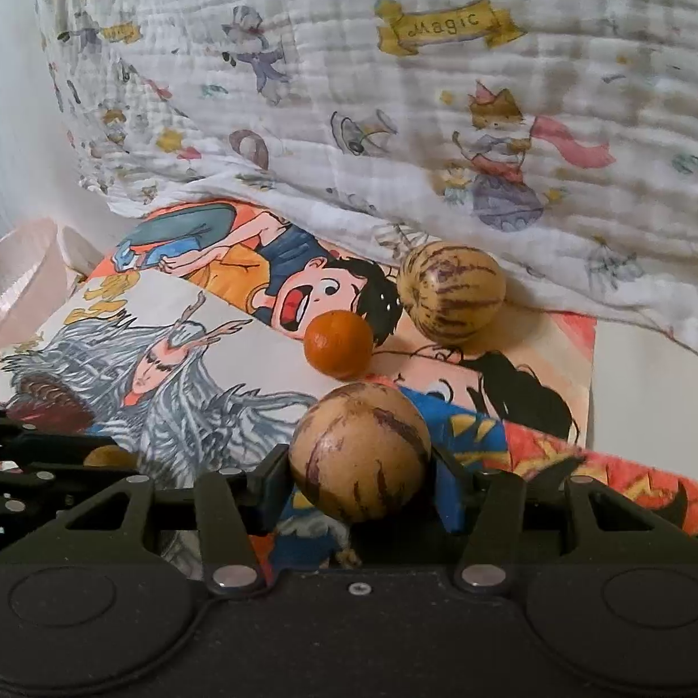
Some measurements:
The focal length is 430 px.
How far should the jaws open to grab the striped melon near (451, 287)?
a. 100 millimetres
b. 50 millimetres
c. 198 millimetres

b

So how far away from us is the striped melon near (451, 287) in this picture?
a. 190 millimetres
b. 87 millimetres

a

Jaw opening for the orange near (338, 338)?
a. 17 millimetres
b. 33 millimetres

b

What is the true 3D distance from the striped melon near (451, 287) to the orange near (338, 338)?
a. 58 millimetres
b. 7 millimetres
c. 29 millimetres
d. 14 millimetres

a

